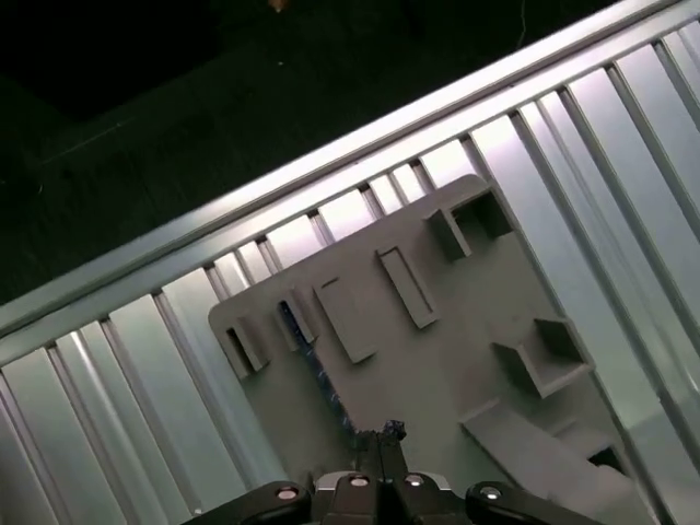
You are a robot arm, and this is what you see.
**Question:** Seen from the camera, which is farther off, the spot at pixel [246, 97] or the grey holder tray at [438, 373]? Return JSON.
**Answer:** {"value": "spot at pixel [246, 97]"}

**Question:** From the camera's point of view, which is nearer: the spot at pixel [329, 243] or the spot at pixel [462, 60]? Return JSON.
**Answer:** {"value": "spot at pixel [329, 243]"}

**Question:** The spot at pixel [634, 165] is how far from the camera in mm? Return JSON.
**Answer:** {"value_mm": 305}

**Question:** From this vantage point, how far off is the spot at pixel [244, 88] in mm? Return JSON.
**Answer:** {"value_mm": 1128}

